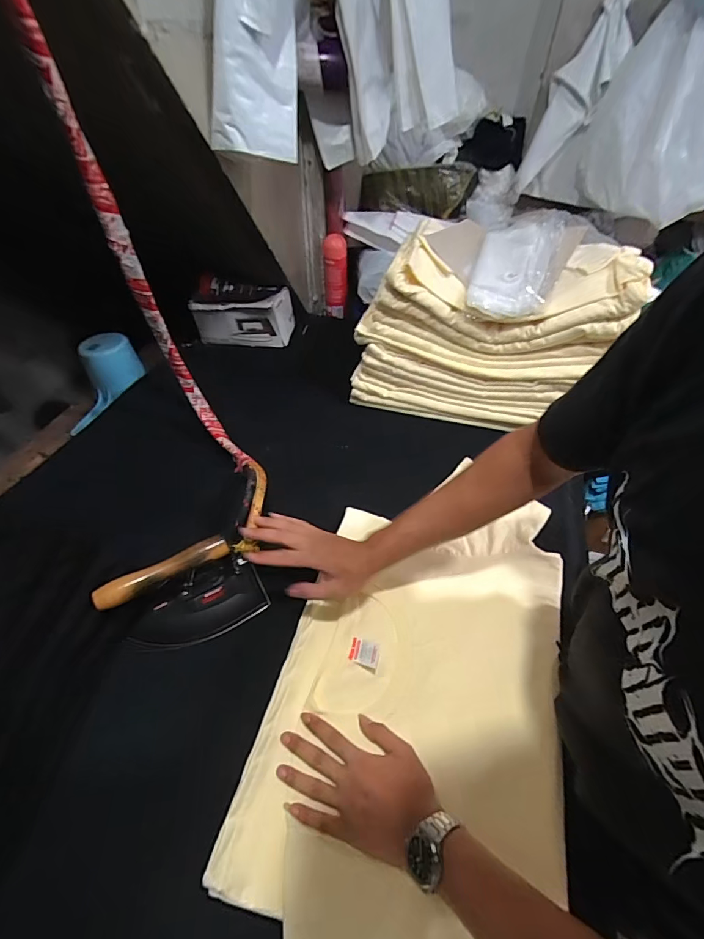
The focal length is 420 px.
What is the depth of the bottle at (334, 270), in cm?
112.8
